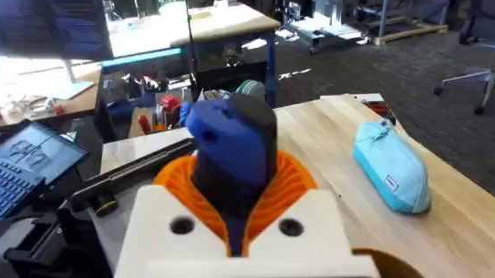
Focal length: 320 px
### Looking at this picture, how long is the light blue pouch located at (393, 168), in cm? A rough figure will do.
Approximately 23cm.

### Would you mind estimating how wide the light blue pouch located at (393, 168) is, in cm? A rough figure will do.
Approximately 11cm.

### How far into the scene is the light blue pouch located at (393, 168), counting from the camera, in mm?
Approximately 625mm.

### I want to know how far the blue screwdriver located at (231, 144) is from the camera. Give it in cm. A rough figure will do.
Approximately 14cm.

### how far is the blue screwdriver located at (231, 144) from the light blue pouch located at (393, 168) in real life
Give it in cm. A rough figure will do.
Approximately 59cm.

